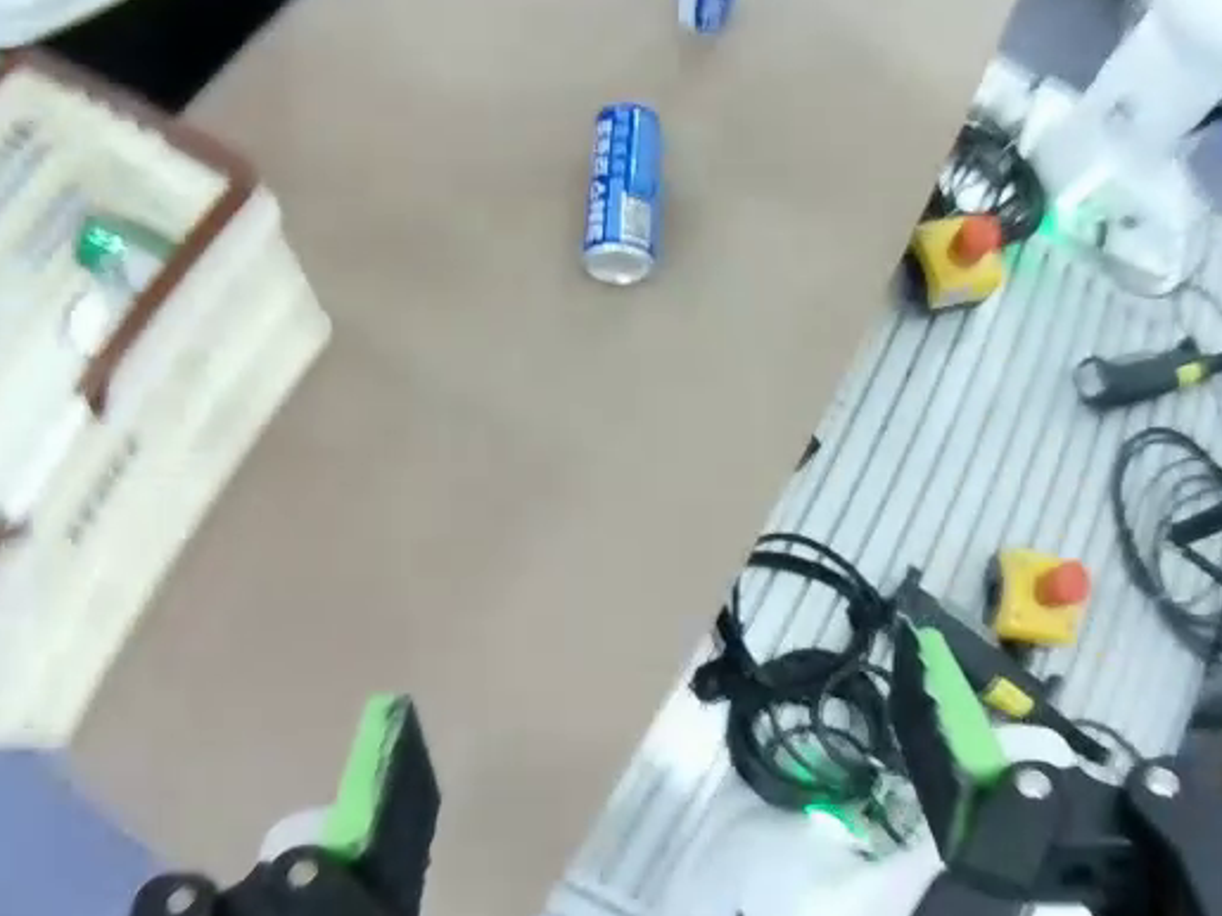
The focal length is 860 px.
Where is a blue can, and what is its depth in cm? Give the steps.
Position in the image: (620, 245)
Edges: (588, 193), (657, 195)
Size in pixels = sqrt((657 - 588)**2 + (195 - 193)**2) = 69 px
Real size ~ 5.0 cm
Distance = focal length * real size / size in pixels = 860 * 5.0 / 69 = 62.3 cm
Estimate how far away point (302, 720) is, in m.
0.528
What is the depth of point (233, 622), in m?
0.542
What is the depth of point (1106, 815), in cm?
8.6
